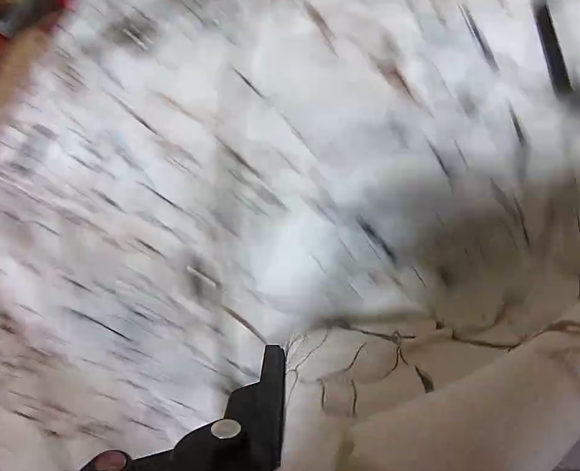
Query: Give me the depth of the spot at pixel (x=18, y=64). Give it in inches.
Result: 26.4 inches
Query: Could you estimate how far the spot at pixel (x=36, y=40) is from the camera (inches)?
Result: 27.0 inches
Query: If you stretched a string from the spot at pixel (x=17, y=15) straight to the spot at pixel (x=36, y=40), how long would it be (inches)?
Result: 7.4 inches
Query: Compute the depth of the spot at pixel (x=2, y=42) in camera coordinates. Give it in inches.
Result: 24.6 inches
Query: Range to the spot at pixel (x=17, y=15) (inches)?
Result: 27.8 inches
